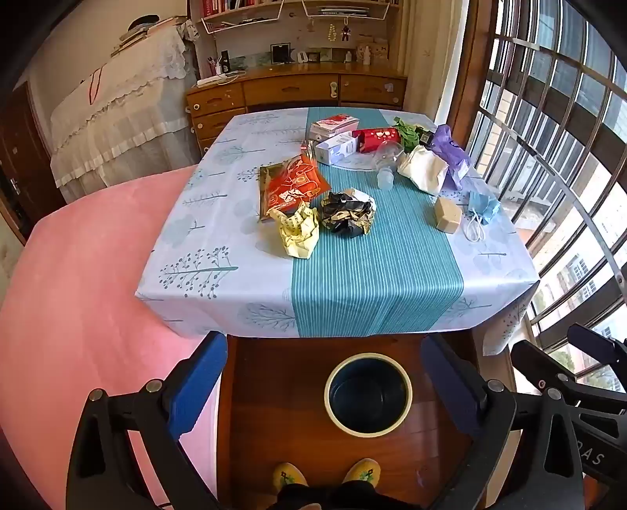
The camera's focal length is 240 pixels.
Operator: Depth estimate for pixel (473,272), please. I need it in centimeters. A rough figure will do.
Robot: 31 centimeters.
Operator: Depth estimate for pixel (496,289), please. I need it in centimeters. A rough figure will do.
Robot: 30 centimeters.
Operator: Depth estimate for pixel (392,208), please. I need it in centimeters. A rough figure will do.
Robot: 38 centimeters.
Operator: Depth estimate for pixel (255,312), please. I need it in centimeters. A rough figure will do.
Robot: 32 centimeters.
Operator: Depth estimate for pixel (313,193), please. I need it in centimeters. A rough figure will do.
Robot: 36 centimeters.
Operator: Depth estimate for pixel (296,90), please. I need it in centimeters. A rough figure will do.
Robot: 99 centimeters.
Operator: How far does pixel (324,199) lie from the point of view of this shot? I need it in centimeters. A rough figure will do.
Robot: 32 centimeters.
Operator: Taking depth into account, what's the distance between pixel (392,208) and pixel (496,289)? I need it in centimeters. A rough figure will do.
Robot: 22 centimeters.
